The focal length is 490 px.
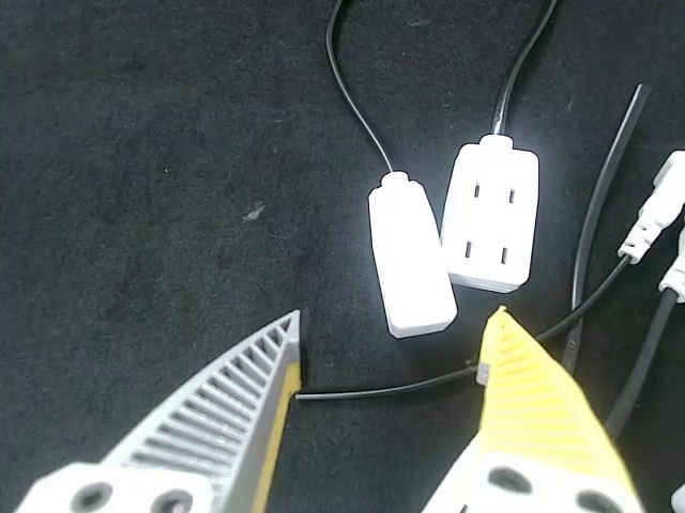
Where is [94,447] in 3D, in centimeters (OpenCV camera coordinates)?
(-8.2, 6.8, 16.9)

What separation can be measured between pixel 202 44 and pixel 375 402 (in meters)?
0.158

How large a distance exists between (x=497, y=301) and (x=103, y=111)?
170mm

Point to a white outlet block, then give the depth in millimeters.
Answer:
[492, 214], 160 millimeters

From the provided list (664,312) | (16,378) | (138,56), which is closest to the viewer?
(664,312)

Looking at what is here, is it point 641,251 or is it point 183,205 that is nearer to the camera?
point 641,251

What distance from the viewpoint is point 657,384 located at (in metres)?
0.162

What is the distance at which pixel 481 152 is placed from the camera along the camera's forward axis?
0.167 metres

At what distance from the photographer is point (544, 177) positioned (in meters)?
0.181

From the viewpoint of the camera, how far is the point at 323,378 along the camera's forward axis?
6.64 inches

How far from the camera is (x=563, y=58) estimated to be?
0.629ft

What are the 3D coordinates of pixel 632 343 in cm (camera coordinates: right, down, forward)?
(10.1, 3.1, 16.5)

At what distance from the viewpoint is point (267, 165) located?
188 mm

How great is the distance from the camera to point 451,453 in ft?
0.527

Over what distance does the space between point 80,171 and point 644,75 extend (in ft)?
0.731

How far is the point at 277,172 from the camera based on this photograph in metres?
0.188

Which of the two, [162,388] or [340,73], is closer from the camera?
[162,388]
